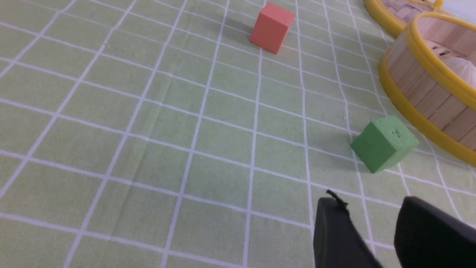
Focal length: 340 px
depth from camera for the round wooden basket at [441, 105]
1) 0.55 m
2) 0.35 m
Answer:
2
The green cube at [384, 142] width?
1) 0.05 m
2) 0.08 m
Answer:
1
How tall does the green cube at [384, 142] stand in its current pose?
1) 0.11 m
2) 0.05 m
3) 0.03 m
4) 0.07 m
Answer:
3
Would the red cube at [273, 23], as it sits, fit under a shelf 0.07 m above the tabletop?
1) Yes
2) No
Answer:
1
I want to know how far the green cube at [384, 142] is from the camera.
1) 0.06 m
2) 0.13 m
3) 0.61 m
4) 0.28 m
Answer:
4
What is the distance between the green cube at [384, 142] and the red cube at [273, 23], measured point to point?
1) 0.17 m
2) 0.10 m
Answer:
1
